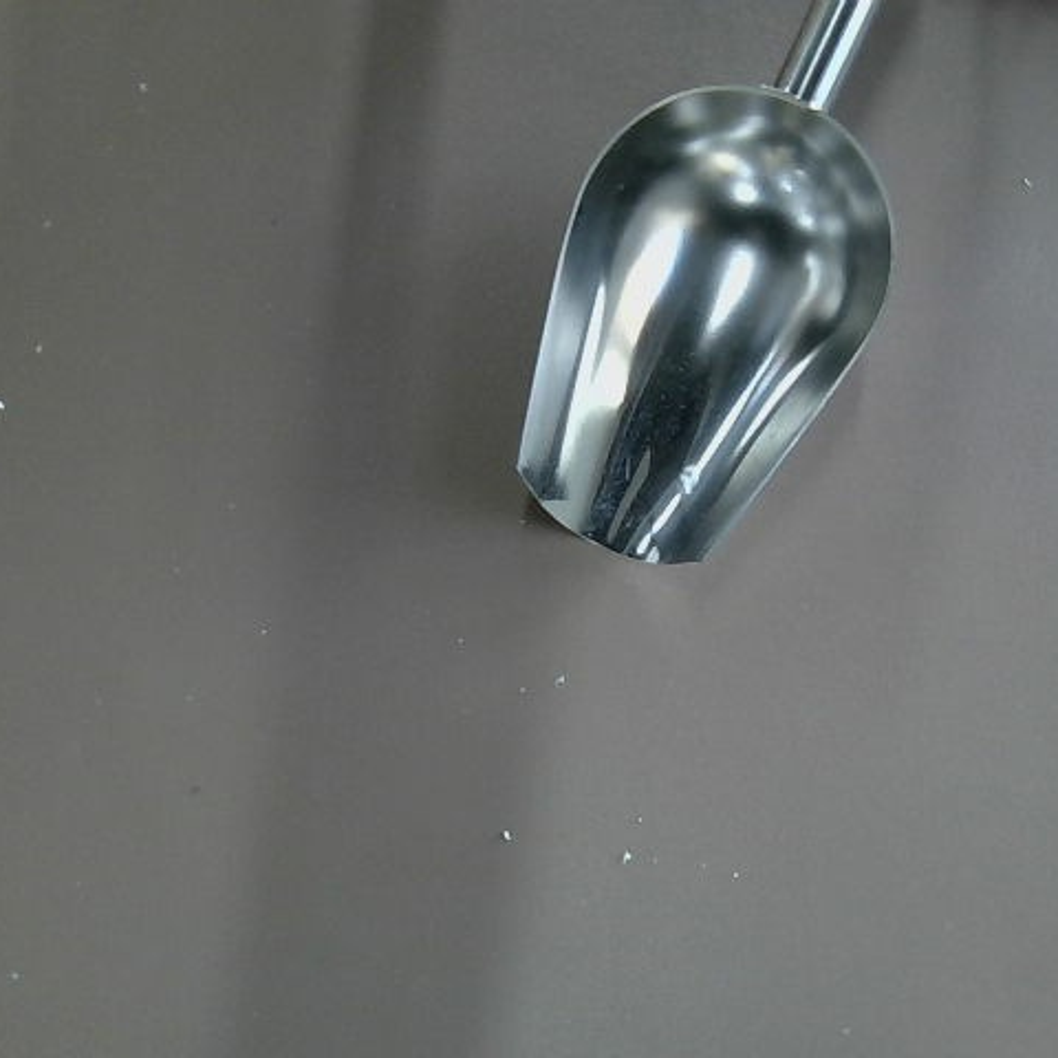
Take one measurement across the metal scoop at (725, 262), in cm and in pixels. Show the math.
Actual size ≈ 14.3 cm
Edges: (652, 559), (769, 89)
Size in pixels = √((769 − 652)² + (559 − 89)²) = 484 px
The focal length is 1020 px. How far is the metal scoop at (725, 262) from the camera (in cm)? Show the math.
Depth = focal length × actual size / size in pixels = 1020 × 14.3 / 484 = 30.1 cm
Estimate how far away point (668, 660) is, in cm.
33.9
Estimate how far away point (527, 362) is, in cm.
34.1
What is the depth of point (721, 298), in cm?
30.9
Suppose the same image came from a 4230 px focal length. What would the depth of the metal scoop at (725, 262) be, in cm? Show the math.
Depth = focal length × actual size / size in pixels = 4230 × 14.3 / 484 = 125.0 cm
